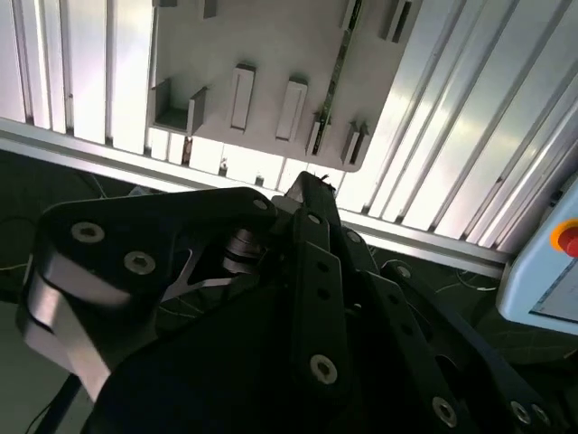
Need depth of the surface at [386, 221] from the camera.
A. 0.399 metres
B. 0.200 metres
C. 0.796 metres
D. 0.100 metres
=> A
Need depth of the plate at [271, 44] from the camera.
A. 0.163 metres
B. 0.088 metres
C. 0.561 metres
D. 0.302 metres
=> D
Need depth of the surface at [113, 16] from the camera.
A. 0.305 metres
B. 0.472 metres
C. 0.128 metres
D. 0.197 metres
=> A
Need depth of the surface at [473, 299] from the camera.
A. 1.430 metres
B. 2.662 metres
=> A
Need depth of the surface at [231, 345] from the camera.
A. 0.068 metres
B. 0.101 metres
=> A
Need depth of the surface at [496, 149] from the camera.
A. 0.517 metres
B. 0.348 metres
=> B
